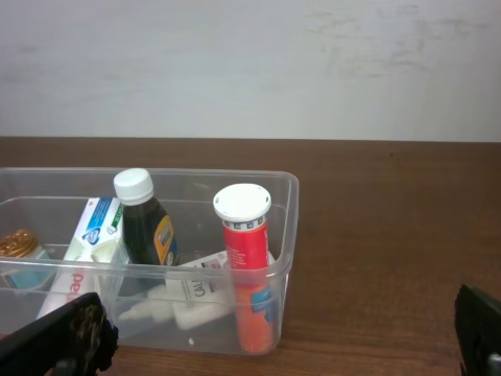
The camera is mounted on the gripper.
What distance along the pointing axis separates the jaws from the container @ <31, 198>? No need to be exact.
Estimated 25cm.

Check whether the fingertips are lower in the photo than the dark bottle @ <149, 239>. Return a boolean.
True.

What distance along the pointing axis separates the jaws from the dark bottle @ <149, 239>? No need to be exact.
Estimated 19cm.

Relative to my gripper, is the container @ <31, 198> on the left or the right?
The answer is left.

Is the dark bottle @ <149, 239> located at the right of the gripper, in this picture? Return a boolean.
False

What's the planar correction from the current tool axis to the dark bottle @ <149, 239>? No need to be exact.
It's 11cm left and 10cm down in the gripper's frame.

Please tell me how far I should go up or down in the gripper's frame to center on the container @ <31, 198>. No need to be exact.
The up/down offset of the container @ <31, 198> from the tool axis, in gripper coordinates, is 9cm down.

